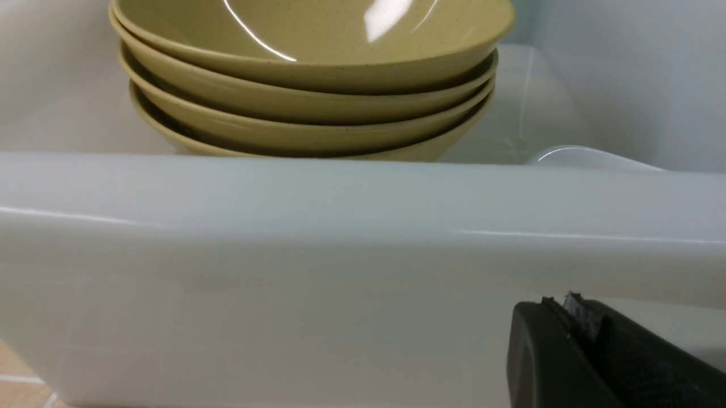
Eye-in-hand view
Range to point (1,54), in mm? 214mm.
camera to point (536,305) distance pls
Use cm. 10.8cm.
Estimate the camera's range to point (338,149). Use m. 0.229m.
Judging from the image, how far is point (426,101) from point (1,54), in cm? 18.1cm.
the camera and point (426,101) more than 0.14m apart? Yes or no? Yes.
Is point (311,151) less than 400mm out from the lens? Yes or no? Yes.
